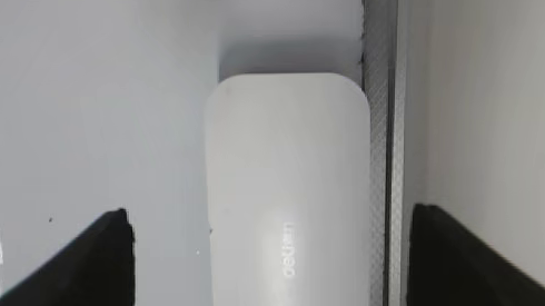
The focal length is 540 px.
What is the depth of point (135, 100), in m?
0.238
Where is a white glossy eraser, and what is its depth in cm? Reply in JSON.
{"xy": [287, 144], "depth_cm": 22.9}
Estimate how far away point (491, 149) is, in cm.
23.9
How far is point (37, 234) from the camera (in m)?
0.255
